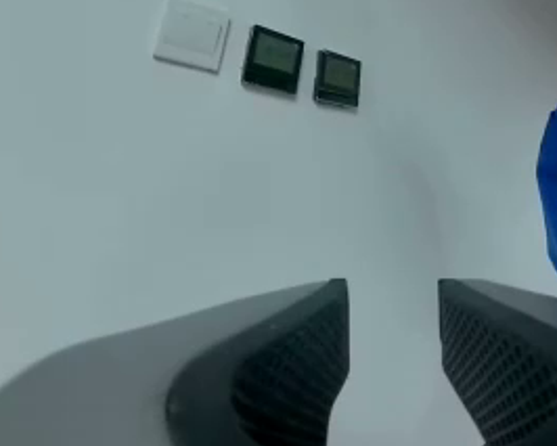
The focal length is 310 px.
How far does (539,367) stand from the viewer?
0.060 m

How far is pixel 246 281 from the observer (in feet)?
1.591

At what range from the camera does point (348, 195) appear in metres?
0.536

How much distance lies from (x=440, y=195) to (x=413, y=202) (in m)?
0.093

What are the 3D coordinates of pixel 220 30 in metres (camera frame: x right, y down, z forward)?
(-0.094, -0.253, 0.393)

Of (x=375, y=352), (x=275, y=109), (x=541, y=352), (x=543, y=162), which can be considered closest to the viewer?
(x=541, y=352)

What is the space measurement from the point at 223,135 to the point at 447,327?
1.280 ft

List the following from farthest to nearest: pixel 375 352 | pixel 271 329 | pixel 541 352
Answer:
pixel 375 352
pixel 271 329
pixel 541 352

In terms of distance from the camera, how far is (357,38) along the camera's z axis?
1.601 ft

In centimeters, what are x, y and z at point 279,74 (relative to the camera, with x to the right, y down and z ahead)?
(-0.8, -21.4, 43.9)

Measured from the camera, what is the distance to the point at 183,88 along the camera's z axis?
402 mm

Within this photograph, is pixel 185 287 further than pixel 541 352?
Yes

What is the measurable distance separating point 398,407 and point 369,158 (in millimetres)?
555

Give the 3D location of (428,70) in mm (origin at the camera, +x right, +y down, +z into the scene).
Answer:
(313, -325, 572)

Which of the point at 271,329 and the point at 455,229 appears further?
the point at 455,229

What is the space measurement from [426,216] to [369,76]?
0.321 m

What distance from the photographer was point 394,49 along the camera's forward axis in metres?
0.526

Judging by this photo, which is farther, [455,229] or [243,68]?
[455,229]

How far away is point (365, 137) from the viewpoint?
532 mm

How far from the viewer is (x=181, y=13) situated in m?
0.369

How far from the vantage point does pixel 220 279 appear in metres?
0.470

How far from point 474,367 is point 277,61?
1.472ft

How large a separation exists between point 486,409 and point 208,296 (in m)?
0.411
